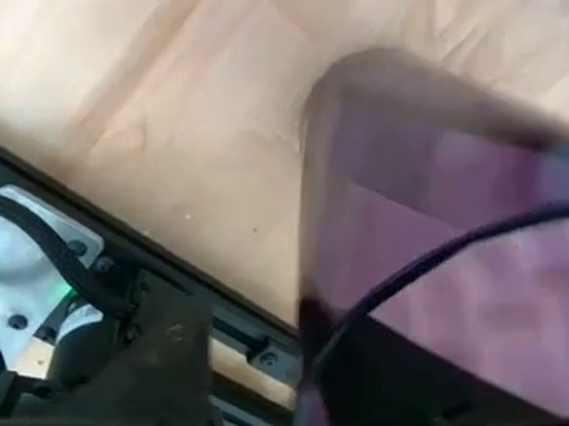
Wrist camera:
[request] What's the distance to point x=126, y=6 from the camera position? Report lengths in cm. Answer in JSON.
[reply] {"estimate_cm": 19}
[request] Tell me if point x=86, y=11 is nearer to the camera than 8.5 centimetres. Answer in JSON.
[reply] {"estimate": false}
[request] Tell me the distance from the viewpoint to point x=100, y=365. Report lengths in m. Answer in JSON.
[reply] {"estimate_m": 0.17}
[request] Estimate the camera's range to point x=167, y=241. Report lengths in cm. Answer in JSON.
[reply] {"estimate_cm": 25}
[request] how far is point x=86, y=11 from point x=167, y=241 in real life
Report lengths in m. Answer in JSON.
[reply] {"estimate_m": 0.11}
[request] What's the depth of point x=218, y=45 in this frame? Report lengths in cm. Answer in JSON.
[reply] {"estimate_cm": 20}
